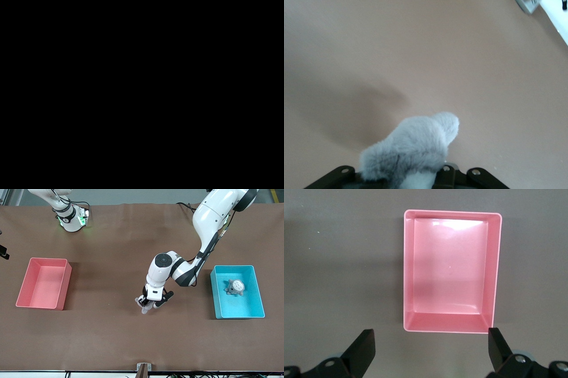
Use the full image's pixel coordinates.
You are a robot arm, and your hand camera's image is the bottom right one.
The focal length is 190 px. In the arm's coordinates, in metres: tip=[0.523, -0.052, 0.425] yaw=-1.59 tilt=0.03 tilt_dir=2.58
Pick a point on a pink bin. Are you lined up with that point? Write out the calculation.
Pink bin: pixel (452, 270)
Where the gripper would land: (441, 260)
Offset right in the picture: about 0.033 m
Offset up in the picture: about -0.030 m
Picture right, in the arm's axes = (cos(yaw), sin(yaw)) = (cos(-1.59), sin(-1.59)) = (-0.019, -1.000)
Picture up, in the arm's axes = (-sin(yaw), cos(yaw)) = (1.000, -0.019)
Move = offset right * picture right + offset up * picture up = 0.033 * (-0.019, -1.000) + (-0.030) * (1.000, -0.019) = (-0.031, -0.032) m
Target = tip + move = (0.523, -0.052) + (-0.031, -0.032) = (0.492, -0.084) m
Distance to move = sqrt((-0.031)^2 + (-0.032)^2) = 0.045 m
Lined up (within 0.02 m)? 0.045 >= 0.02, so no
